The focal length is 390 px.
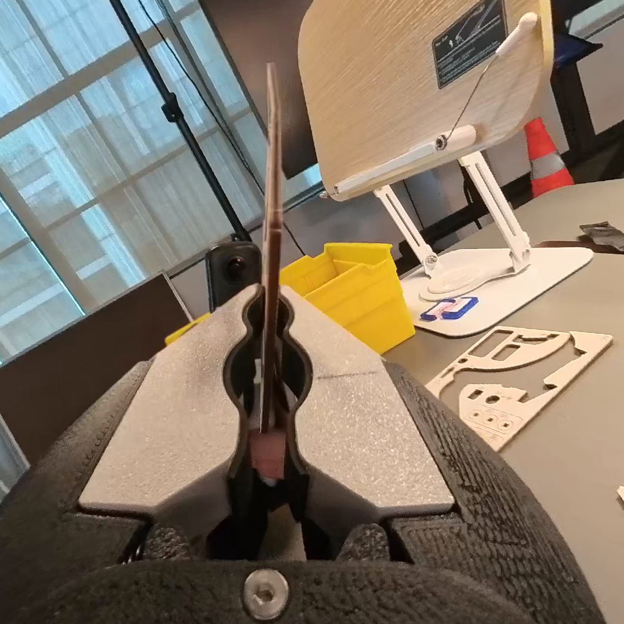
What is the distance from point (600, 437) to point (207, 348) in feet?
0.763

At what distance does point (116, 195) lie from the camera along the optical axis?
2.552 metres

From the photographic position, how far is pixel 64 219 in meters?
2.513

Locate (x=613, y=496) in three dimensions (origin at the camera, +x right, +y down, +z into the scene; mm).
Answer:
(139, 87, 199)

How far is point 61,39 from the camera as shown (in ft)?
7.574

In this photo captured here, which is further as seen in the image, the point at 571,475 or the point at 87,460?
the point at 571,475

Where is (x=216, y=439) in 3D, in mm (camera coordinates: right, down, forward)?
(-19, 25, 74)

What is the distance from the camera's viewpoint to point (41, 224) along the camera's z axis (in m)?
2.489

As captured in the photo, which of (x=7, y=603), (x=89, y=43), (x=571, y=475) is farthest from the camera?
(x=89, y=43)

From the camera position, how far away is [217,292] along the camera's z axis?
30.2cm

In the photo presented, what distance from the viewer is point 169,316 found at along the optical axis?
8.645ft

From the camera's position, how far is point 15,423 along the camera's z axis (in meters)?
2.491

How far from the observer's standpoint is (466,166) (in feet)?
1.280

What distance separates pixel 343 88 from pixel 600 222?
1.043 feet

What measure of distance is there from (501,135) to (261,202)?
2572 mm

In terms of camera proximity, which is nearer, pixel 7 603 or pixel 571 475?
pixel 7 603

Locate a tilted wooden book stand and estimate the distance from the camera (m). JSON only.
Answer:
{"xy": [434, 24], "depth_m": 0.350}

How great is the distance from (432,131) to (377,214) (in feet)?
8.437

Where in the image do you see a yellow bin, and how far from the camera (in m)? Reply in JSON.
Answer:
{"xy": [353, 296], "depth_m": 0.393}
